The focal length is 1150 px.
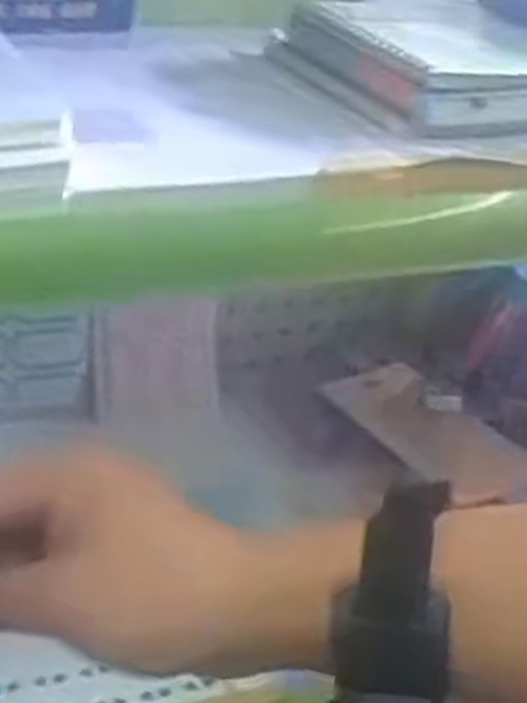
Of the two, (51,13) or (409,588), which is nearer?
(409,588)

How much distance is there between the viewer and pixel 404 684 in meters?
0.377

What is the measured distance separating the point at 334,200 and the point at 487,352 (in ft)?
1.426

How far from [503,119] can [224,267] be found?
6.67 inches

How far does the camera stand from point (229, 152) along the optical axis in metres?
0.489

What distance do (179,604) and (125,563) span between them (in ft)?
0.072

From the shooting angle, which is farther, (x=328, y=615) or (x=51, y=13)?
(x=51, y=13)

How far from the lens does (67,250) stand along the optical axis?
40.6 cm

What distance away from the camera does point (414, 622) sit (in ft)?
1.194

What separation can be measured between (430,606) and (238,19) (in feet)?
1.578

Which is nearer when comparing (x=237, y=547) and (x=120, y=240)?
(x=237, y=547)

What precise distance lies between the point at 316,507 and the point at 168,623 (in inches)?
16.39

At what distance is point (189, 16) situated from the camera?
730mm

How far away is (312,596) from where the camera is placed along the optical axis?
369 millimetres

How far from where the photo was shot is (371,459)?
81.6 cm

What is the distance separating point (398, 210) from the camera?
0.475m

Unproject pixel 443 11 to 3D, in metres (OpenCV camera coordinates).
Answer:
(0.096, -0.182, 0.631)

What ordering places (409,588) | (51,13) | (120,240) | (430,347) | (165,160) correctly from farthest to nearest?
1. (430,347)
2. (51,13)
3. (165,160)
4. (120,240)
5. (409,588)

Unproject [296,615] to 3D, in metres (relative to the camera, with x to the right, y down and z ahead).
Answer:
(0.010, 0.084, 0.368)

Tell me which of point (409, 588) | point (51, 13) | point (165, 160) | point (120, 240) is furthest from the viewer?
point (51, 13)

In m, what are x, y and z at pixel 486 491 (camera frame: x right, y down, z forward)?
(0.146, 0.092, 0.777)

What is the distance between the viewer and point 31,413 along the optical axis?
81.9cm

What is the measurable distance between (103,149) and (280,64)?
0.571 ft
